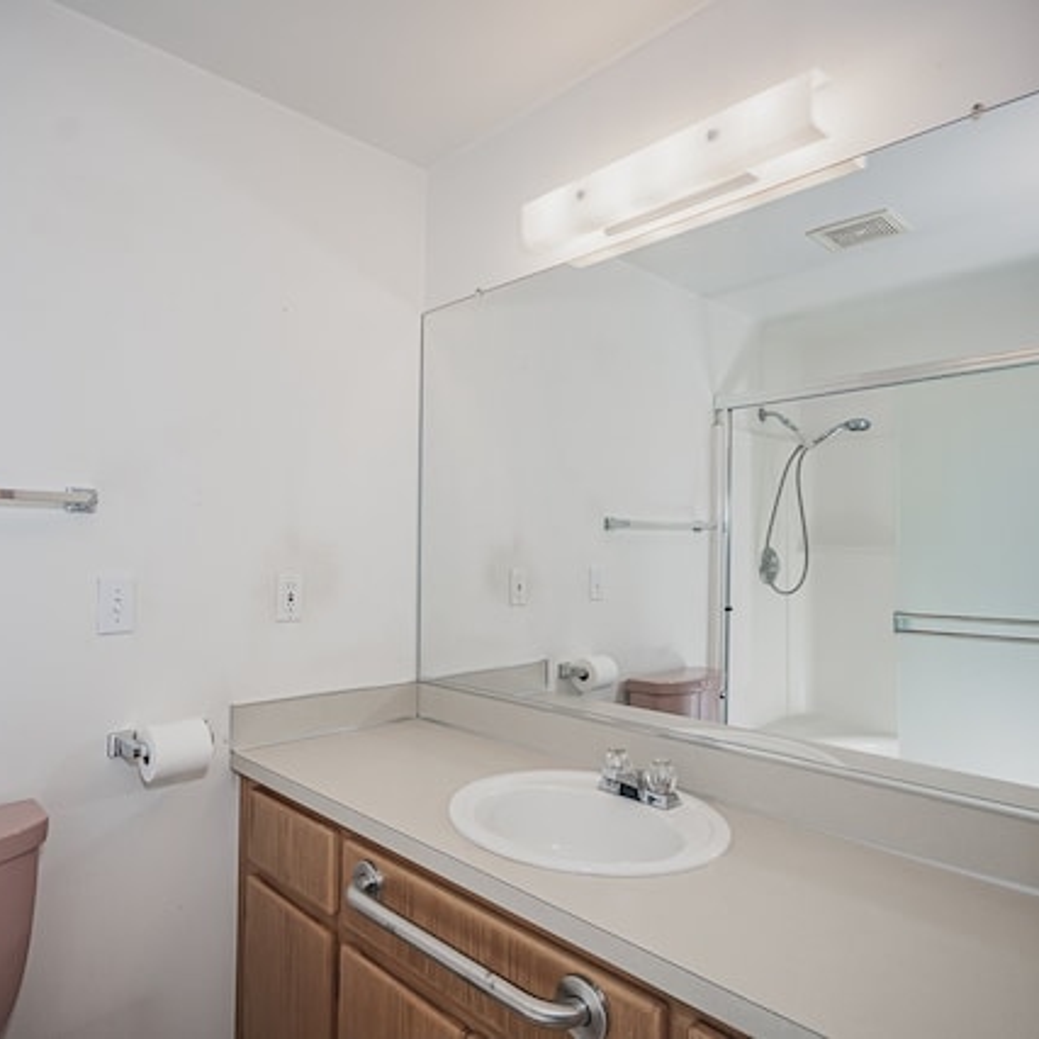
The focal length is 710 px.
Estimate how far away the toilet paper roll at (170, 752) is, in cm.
141.7
